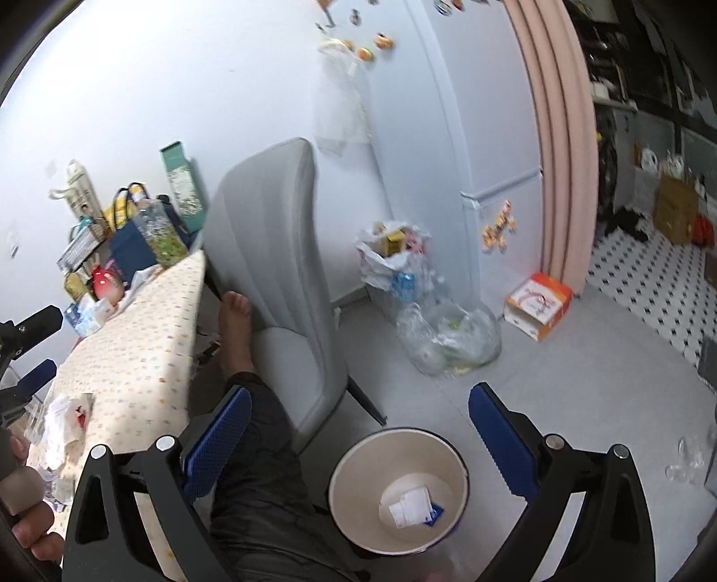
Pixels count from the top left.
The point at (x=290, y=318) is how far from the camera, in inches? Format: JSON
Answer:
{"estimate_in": 28.3}
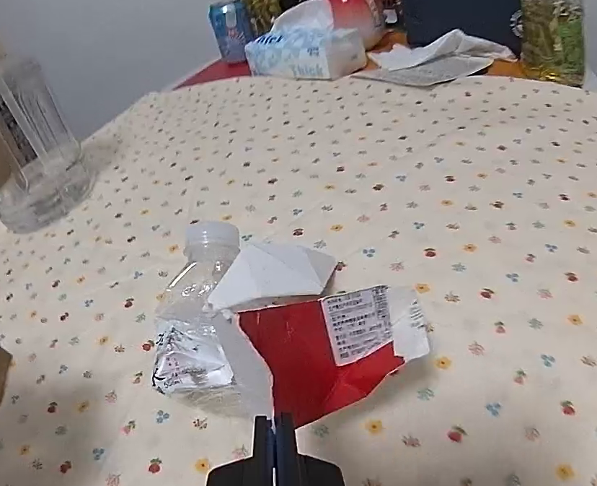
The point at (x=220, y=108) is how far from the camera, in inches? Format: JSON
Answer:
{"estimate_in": 21.1}
